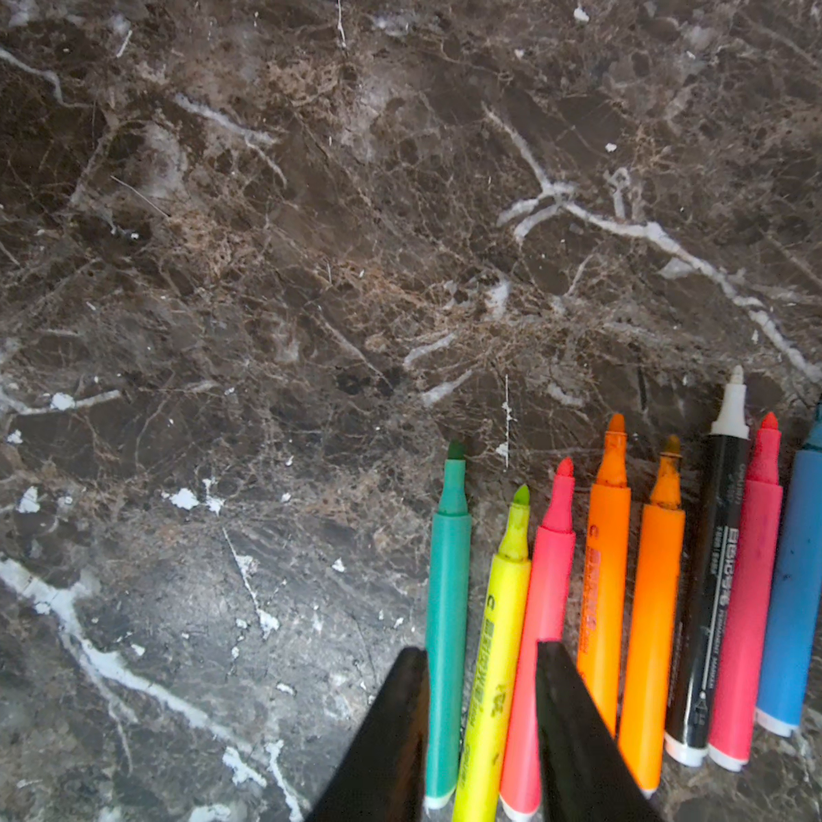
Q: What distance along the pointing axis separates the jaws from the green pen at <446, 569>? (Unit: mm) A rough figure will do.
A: 66 mm
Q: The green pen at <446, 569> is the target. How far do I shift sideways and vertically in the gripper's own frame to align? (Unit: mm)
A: 14 mm left and 39 mm down
